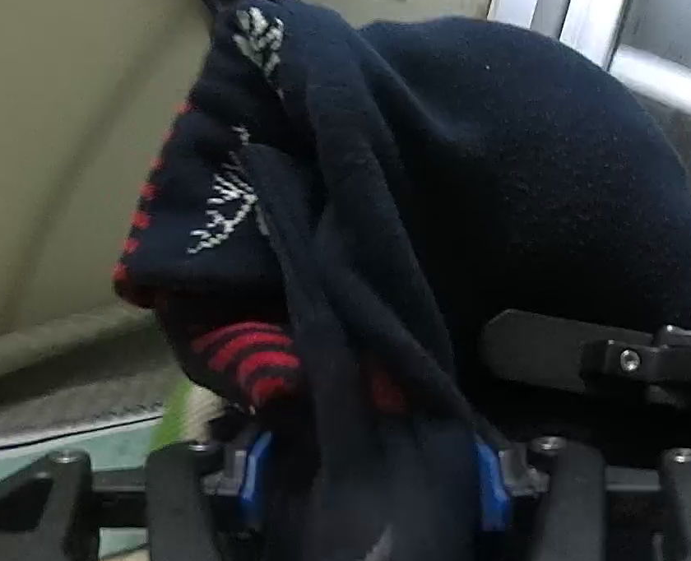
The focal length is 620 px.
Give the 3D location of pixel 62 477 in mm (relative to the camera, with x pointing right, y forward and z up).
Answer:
(-45, 87, -31)

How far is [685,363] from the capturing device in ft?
0.358

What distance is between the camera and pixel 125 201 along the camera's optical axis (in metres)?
0.360

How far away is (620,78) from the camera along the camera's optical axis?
42.5 centimetres

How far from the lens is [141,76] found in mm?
328

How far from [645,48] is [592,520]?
1.425 ft

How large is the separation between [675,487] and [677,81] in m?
0.408

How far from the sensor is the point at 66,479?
8.6 centimetres

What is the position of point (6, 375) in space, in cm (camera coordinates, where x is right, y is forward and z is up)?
(-20.1, 32.3, -5.6)

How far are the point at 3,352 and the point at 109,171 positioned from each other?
12.2 cm

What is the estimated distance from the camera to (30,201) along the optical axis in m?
0.316

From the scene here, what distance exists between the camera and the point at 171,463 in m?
0.094

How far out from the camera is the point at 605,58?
0.424 meters

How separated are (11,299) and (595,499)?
34.6 cm

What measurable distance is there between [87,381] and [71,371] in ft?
0.042

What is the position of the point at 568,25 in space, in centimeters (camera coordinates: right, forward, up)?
(17.5, 43.5, 20.2)

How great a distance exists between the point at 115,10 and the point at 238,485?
0.289 meters

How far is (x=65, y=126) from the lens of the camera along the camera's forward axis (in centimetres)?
31.1
